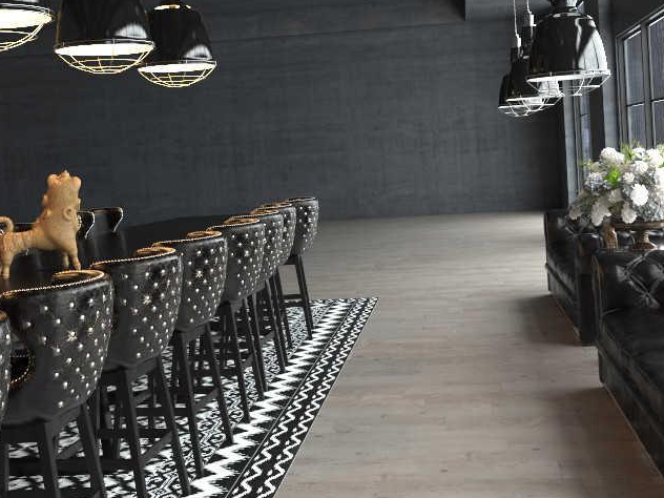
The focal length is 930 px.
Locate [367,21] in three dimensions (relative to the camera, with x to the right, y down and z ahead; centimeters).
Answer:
(71, -456, 1840)

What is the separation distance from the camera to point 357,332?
24.5 ft

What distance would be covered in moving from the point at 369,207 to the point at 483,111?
9.87ft

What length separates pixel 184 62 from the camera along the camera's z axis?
6.87 m

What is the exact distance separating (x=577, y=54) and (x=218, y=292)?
2018mm

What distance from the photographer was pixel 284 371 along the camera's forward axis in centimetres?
627

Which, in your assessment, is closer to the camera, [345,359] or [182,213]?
[345,359]

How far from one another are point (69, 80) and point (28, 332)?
17673mm

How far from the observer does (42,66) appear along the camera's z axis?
19.6 m

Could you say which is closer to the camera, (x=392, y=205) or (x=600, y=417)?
(x=600, y=417)

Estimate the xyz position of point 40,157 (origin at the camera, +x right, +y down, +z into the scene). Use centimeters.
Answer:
(-621, -196, 1985)

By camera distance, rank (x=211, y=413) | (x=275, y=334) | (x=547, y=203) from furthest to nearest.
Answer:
(x=547, y=203), (x=275, y=334), (x=211, y=413)

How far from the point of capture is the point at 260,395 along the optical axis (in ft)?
18.4

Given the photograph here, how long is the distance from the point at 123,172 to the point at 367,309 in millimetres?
12305

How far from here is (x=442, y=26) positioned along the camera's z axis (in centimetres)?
1837

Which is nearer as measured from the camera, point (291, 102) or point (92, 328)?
point (92, 328)

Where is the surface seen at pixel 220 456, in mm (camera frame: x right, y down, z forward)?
(-547, 1012, 4661)

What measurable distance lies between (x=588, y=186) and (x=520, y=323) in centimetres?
210

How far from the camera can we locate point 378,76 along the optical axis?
735 inches

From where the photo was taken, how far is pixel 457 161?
18.6 metres

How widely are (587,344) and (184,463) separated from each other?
132 inches

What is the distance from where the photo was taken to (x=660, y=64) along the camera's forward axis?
9704 mm

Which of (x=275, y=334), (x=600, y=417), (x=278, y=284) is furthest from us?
(x=278, y=284)
